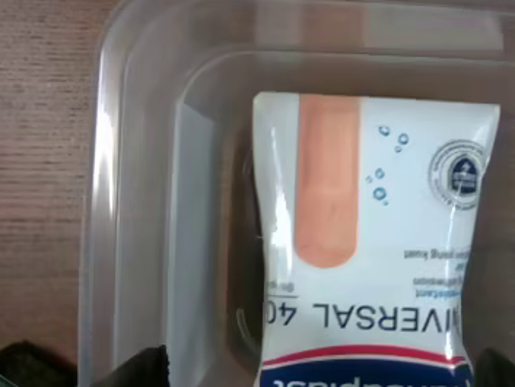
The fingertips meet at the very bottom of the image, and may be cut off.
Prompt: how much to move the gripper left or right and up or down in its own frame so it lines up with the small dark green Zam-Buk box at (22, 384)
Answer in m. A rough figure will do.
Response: 0.11 meters to the left, 0.06 meters down

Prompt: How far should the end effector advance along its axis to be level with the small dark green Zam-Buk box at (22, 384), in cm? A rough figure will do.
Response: Approximately 5 centimeters

